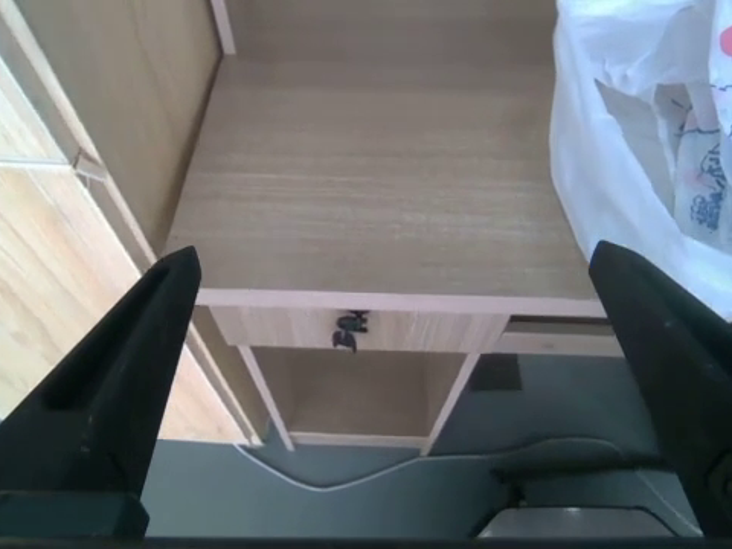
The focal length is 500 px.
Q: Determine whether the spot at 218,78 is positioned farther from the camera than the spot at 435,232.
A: yes
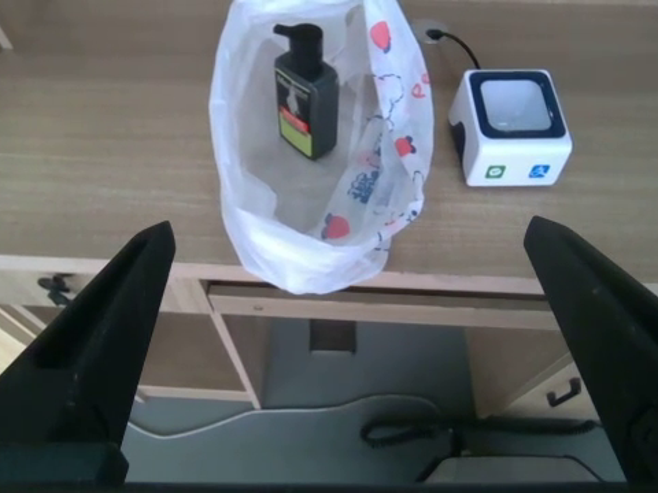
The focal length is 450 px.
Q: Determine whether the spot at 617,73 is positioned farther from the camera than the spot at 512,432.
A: no
